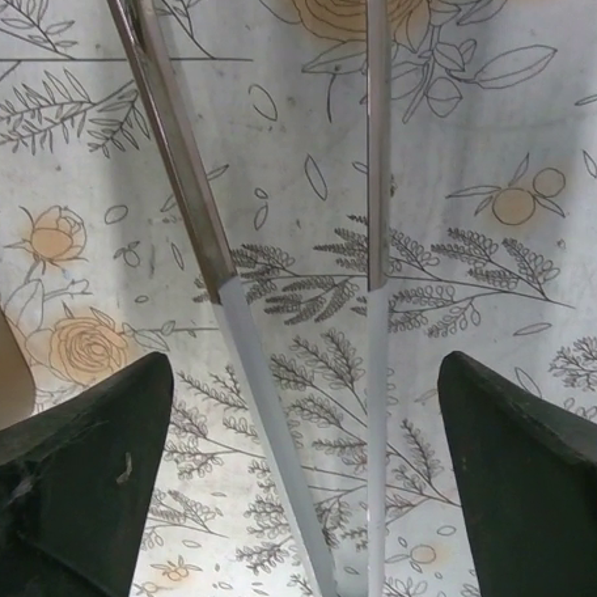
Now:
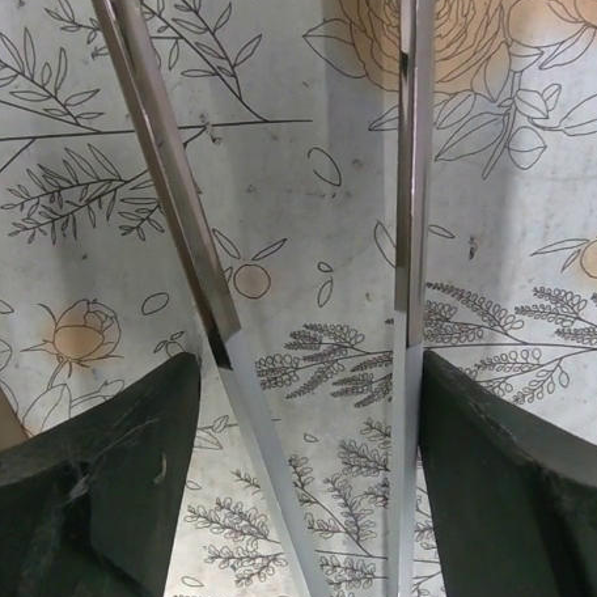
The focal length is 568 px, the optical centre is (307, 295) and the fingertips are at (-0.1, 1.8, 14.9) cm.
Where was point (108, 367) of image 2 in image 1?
[75, 267]
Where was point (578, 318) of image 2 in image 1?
[489, 261]
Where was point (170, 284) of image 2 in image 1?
[129, 198]
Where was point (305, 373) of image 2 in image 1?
[242, 289]
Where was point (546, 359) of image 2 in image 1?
[459, 297]
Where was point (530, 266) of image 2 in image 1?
[446, 208]
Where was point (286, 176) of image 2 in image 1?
[229, 108]
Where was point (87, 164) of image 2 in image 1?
[62, 86]
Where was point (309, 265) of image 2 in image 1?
[247, 190]
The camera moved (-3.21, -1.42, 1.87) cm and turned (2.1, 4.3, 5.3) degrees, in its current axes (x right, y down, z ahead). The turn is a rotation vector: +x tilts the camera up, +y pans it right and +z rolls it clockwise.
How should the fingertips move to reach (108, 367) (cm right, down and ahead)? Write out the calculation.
Match in image 1: (75, 267)
Lens distortion: small
Corrected for the turn = (75, 267) rotated by (-2.1, -4.3, -5.3) degrees = (23, 312)
Parallax in x = 23 − 108 = -85 px
Pixels from centre = 23 − 307 = -284 px
Depth = (focal length × move right − pixels from centre × move ahead) / parallax = (568 × (-3.21) − (-284) × 1.87) / (-85) = (-1823.28 − (-531.08)) / (-85) = -1292.2 / (-85) = 15.2 cm
Right of the camera = (x − centre x) × depth / focal length = (108 − 307) × 15.2 / 568 = -5.3 cm
Down from the camera = (y − centre y) × depth / focal length = (367 − 295) × 15.2 / 568 = 1.9 cm
Offset = (right, down, depth) − fingertips = (-5.3, 1.9, 15.2) − (-0.1, 1.8, 14.9) = (-5.2, 0.1, 0.3) cm
Between the fingers? no
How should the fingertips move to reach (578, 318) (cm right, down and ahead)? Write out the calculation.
Match in image 1: (489, 261)
Lens distortion: small
Corrected for the turn = (489, 261) rotated by (-2.1, -4.3, -5.3) degrees = (440, 268)
Parallax in x = 440 − 578 = -138 px
Pixels from centre = 440 − 307 = 133 px
Depth = (focal length × move right − pixels from centre × move ahead) / parallax = (568 × (-3.21) − 133 × 1.87) / (-138) = (-1823.28 − 248.71) / (-138) = -2071.99 / (-138) = 15.0 cm
Right of the camera = (x − centre x) × depth / focal length = (578 − 307) × 15.0 / 568 = 7.2 cm
Down from the camera = (y − centre y) × depth / focal length = (318 − 295) × 15.0 / 568 = 0.6 cm
Offset = (right, down, depth) − fingertips = (7.2, 0.6, 15.0) − (-0.1, 1.8, 14.9) = (7.3, -1.2, 0.1) cm
Between the fingers? no
